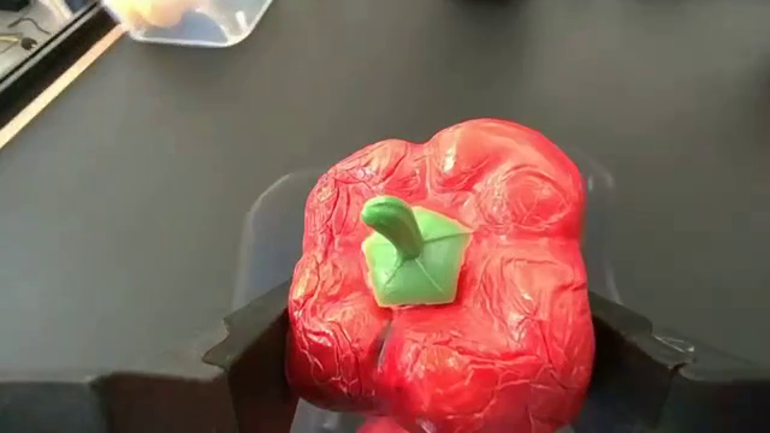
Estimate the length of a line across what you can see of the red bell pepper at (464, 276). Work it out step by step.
Physical size ~ 5.3 cm
Edge pixels: (294, 276), (585, 276)
Size in pixels = 585 - 294 = 291 px
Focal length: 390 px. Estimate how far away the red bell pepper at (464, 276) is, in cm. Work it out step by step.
Distance = focal length * physical size / size in pixels = 390 * 5.3 / 291 = 7.1 cm
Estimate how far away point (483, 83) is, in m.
0.30
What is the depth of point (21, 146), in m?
0.29
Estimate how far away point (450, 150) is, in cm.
7.7
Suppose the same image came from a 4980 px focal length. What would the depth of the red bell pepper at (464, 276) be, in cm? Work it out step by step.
Distance = focal length * physical size / size in pixels = 4980 * 5.3 / 291 = 90.7 cm
